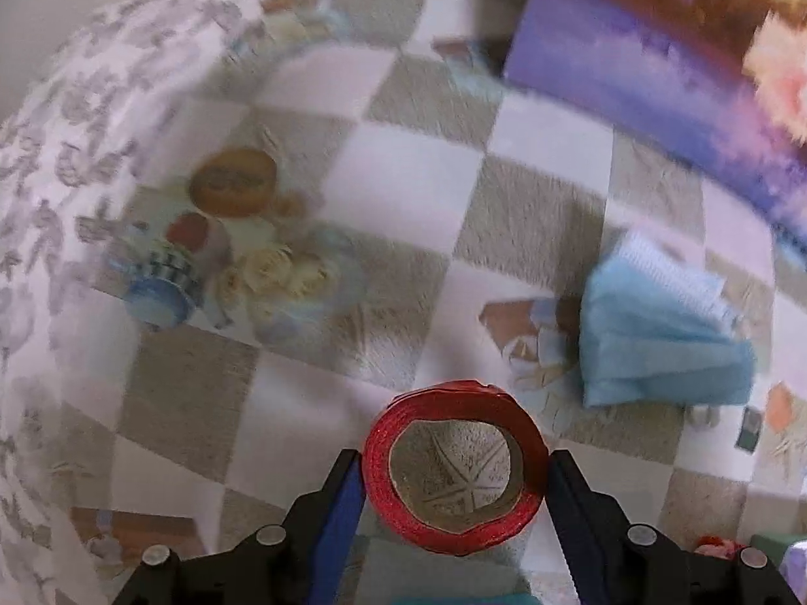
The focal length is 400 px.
- So in this shot, is the blue face mask right or left of the red tape roll?
- right
- Is the red tape roll slimmer than 3.8 inches? Return a boolean.
- true
